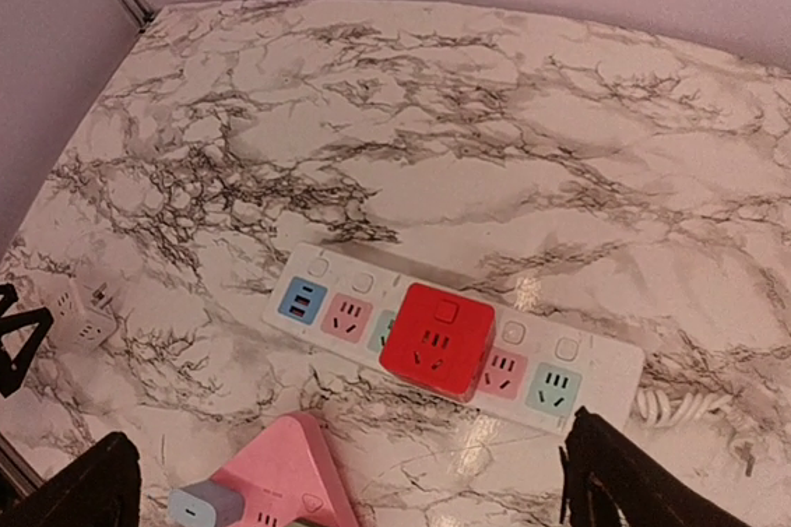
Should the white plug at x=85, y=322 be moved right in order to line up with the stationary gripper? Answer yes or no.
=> Yes
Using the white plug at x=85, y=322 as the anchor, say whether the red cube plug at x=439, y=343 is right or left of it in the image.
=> Right
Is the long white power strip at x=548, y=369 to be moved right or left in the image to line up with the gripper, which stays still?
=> Left
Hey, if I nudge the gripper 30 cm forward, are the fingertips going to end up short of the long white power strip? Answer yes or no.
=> No
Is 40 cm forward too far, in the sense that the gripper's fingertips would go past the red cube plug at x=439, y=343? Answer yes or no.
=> Yes
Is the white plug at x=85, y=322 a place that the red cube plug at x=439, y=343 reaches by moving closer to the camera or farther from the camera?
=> Farther
